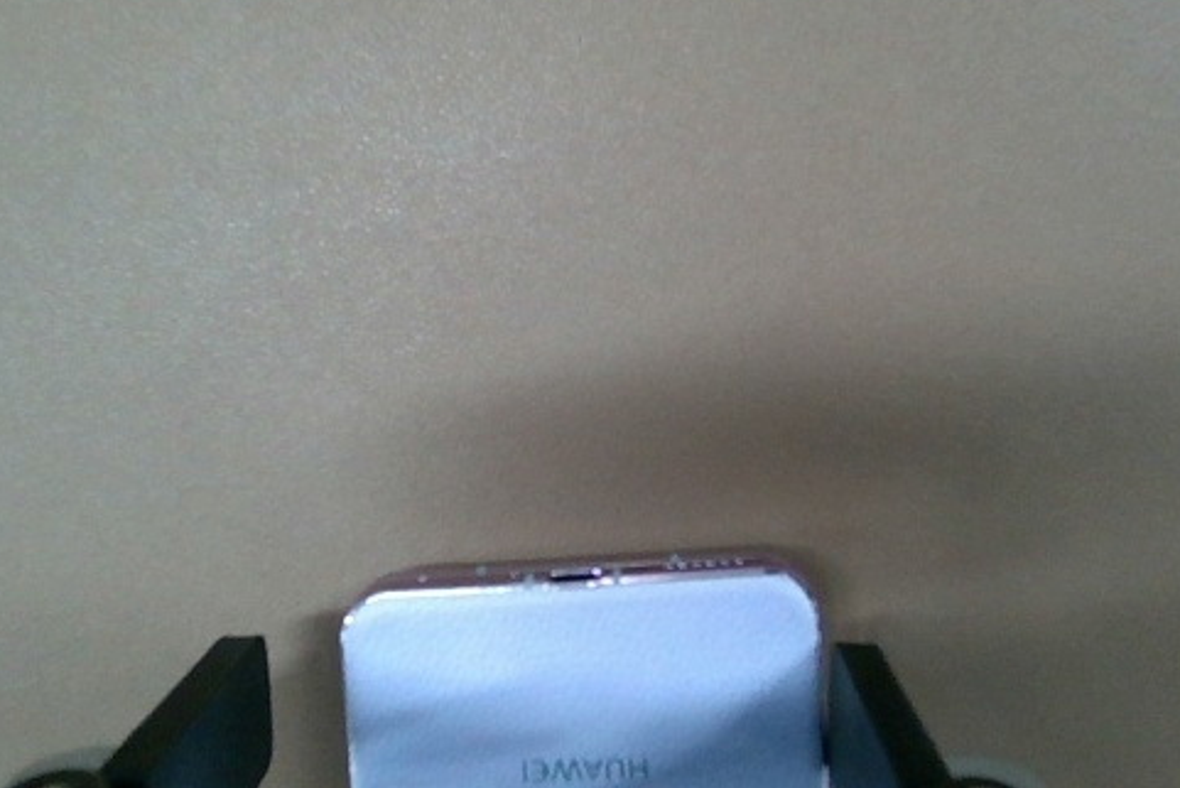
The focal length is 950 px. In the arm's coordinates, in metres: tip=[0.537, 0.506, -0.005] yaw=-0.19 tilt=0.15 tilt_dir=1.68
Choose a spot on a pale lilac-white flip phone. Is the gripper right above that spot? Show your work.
Pale lilac-white flip phone: pixel (592, 710)
Spot straight below the gripper: (557, 666)
Offset right in the picture ~ 0.007 m
Offset up in the picture ~ 0.000 m
Picture right, in the arm's axes = (cos(yaw), sin(yaw)) = (cos(-0.19), sin(-0.19)) = (0.982, -0.189)
Picture up, in the arm's axes = (-sin(yaw), cos(yaw)) = (0.189, 0.982)
Move = offset right * picture right + offset up * picture up = 0.007 * (0.982, -0.189) + 0.000 * (0.189, 0.982) = (0.007, -0.001) m
Target = tip + move = (0.537, 0.506) + (0.007, -0.001) = (0.544, 0.505) m
Distance to move = sqrt(0.007**2 + (-0.001)**2) = 0.007 m
Lined up (within 0.02 m)? 0.007 < 0.02, so yes
